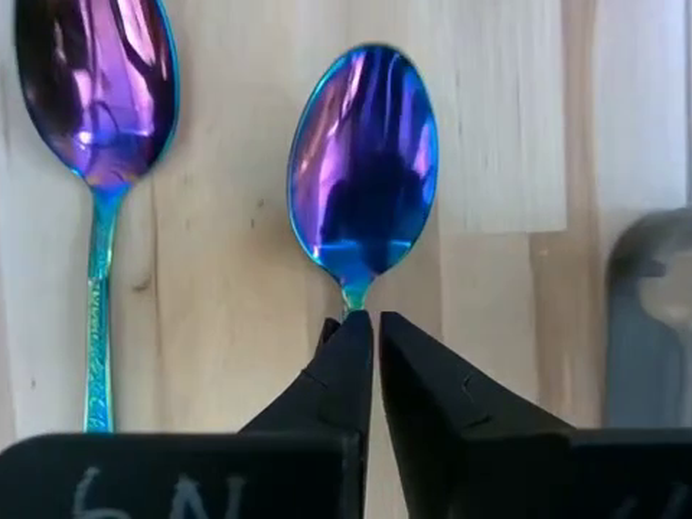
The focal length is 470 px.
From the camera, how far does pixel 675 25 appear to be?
0.503 ft

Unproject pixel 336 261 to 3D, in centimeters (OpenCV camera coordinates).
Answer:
(-0.3, 0.1, 12.8)

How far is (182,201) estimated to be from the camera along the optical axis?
0.458 feet

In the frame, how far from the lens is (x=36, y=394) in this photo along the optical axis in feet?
0.46

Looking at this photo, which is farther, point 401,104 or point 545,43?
point 545,43

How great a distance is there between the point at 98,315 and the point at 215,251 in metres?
0.04

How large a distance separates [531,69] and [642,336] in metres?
0.10

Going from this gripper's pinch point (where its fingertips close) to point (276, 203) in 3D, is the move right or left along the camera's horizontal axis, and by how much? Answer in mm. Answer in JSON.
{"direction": "left", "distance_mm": 30}

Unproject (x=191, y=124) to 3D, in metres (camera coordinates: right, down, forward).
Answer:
(-0.046, -0.040, 0.138)

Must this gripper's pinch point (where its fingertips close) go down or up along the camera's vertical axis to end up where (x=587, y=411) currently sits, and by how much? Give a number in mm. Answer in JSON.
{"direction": "down", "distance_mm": 34}

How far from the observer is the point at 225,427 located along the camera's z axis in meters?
0.15

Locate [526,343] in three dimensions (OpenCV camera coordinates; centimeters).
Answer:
(6.0, 2.8, 15.5)

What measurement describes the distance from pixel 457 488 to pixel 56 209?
132mm

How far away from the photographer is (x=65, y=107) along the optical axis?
0.395 ft

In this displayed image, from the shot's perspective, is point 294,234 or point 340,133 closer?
point 340,133

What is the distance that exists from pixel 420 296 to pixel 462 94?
0.07 meters

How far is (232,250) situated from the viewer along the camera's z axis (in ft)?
0.47

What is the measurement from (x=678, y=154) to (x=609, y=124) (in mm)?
27

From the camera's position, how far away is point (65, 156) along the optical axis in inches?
5.05

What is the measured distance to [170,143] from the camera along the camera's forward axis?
0.14 meters

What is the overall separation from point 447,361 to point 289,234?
3.03 inches

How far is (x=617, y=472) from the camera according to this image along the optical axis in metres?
0.04

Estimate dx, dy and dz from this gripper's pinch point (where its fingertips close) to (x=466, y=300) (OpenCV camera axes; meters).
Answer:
(0.030, -0.004, 0.042)

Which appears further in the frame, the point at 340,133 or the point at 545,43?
the point at 545,43

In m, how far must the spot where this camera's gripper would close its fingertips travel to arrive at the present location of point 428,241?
0.05
